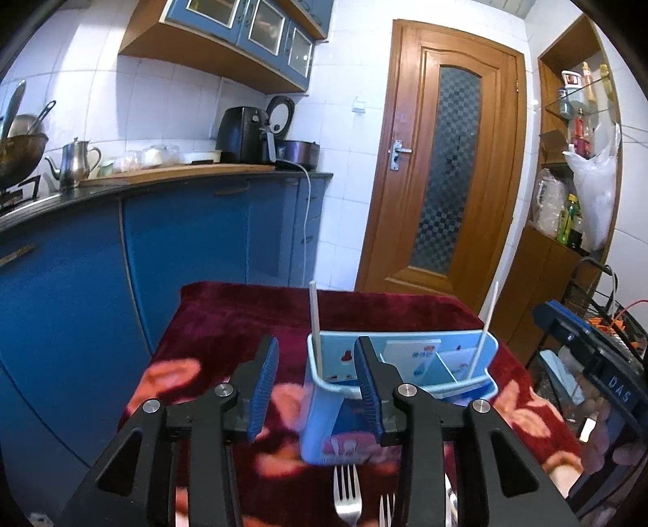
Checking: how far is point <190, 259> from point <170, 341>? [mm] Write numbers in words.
Three hundred eighty-one millimetres.

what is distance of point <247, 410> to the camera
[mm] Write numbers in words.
Sixty-nine millimetres.

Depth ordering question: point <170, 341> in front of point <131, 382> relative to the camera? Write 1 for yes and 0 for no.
1

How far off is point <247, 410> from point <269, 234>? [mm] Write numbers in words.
Nine hundred seventy-three millimetres.

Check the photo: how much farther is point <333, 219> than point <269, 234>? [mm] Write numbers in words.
Five hundred forty millimetres.

